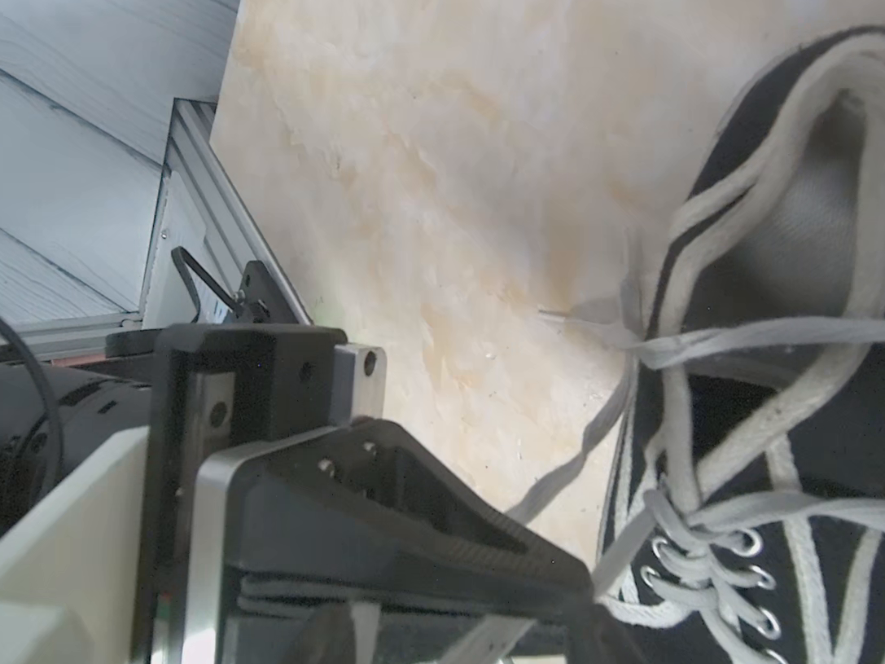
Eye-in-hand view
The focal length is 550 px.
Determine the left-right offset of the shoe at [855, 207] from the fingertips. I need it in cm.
right by 8.7 cm
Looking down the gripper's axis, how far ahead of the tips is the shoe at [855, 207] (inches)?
2.2 in
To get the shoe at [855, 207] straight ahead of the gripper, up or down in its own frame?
up
